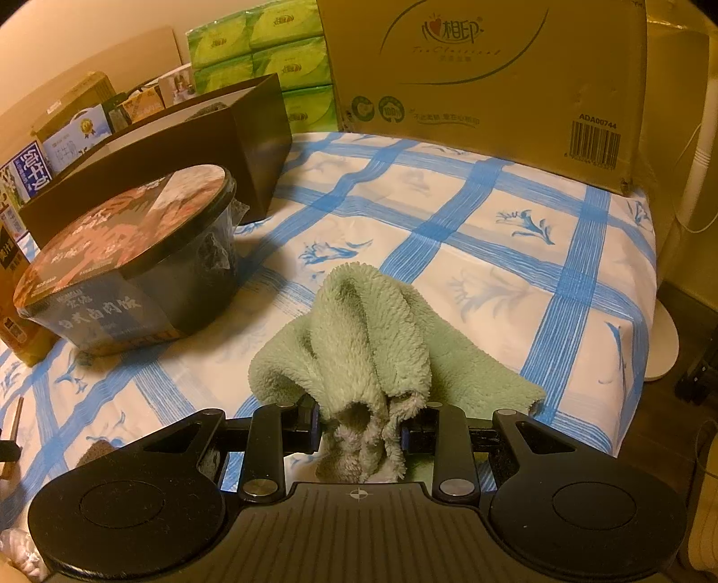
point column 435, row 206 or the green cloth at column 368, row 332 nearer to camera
the green cloth at column 368, row 332
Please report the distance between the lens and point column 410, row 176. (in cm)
32.3 centimetres
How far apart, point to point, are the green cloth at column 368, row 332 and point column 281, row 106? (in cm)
43.1 centimetres
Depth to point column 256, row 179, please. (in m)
0.291 metres
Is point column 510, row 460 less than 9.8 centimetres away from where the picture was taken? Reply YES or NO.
YES
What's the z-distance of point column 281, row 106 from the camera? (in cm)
40.8 centimetres
